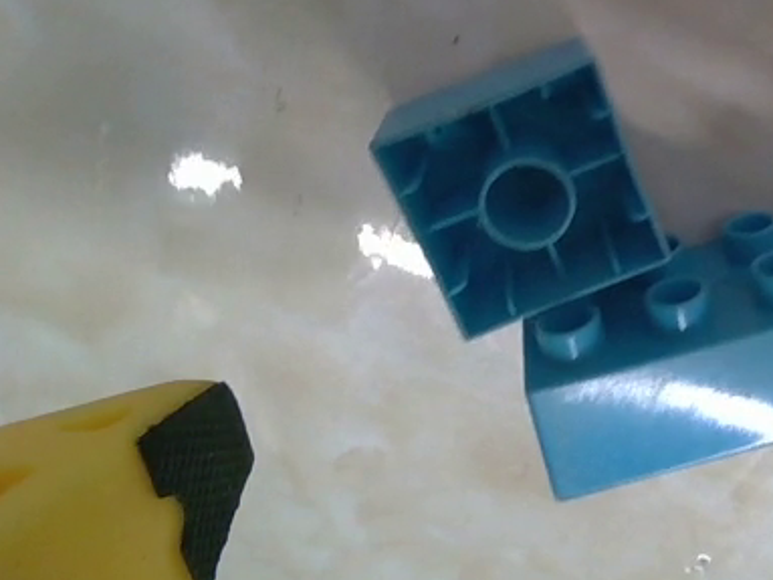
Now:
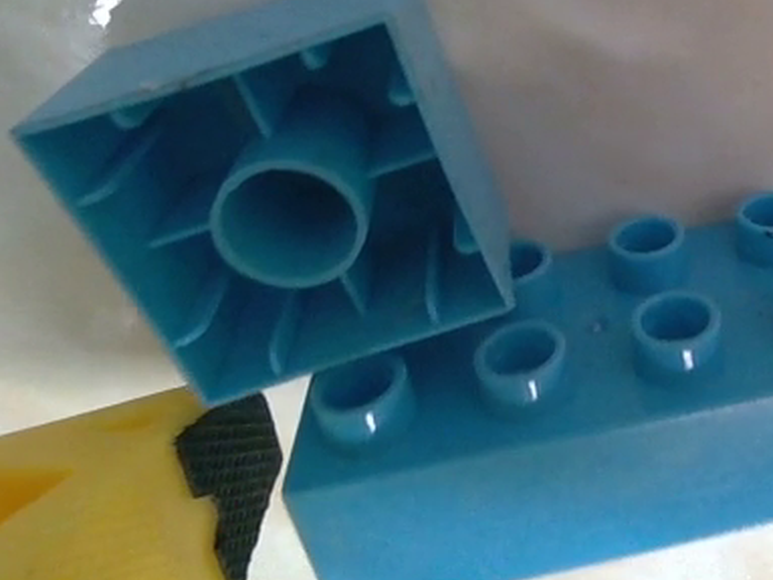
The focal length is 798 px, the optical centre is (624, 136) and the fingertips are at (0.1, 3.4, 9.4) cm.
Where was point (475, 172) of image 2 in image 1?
[639, 171]
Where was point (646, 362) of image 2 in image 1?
[764, 294]
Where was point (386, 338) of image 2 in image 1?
[584, 287]
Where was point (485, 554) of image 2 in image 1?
[660, 441]
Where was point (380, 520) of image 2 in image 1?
[586, 415]
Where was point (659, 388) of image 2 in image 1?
out of view
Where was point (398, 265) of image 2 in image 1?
[580, 245]
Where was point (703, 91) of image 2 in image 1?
out of view
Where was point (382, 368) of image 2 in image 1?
[582, 308]
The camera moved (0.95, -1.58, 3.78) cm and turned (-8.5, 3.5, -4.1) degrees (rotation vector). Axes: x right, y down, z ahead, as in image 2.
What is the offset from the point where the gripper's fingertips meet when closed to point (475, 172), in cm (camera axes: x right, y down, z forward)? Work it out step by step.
Same point in image 1: (639, 171)
Lens distortion: small
Without the rotation = (639, 171) rotated by (8.5, -3.5, 4.1) degrees = (592, 52)
Disparity in y = 52 - 172 = -120 px
Pixels from centre = 52 - 136 = -84 px
Depth = (focal length * move down - pixels from centre * move ahead) / disparity = (798 * (-1.58) - (-84) * 3.78) / (-120) = (-1260.84 - (-317.52)) / (-120) = -943.32 / (-120) = 7.9 cm
Right of the camera = (x - centre x) * depth / focal length = (475 - 624) * 7.9 / 798 = -1.5 cm
Down from the camera = (y - centre y) * depth / focal length = (172 - 136) * 7.9 / 798 = 0.4 cm
From the fingertips = (right, down, depth) - fingertips = (-1.5, 0.4, 7.9) - (0.1, 3.4, 9.4) = (-1.6, -3.0, -1.5) cm
Would the fingertips close on that exact spot? no
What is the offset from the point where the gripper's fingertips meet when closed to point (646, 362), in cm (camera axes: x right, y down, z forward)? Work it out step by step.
Same point in image 1: (764, 294)
Lens distortion: small
Without the rotation = (764, 294) rotated by (8.5, -3.5, 4.1) degrees = (705, 180)
Disparity in y = 180 - 362 = -182 px
Pixels from centre = 180 - 136 = 44 px
Depth = (focal length * move down - pixels from centre * move ahead) / disparity = (798 * (-1.58) - 44 * 3.78) / (-182) = (-1260.84 - 166.32) / (-182) = -1427.16 / (-182) = 7.8 cm
Right of the camera = (x - centre x) * depth / focal length = (646 - 624) * 7.8 / 798 = 0.2 cm
Down from the camera = (y - centre y) * depth / focal length = (362 - 136) * 7.8 / 798 = 2.2 cm
From the fingertips = (right, down, depth) - fingertips = (0.2, 2.2, 7.8) - (0.1, 3.4, 9.4) = (0.1, -1.2, -1.6) cm
Would the fingertips close on that exact spot? maybe
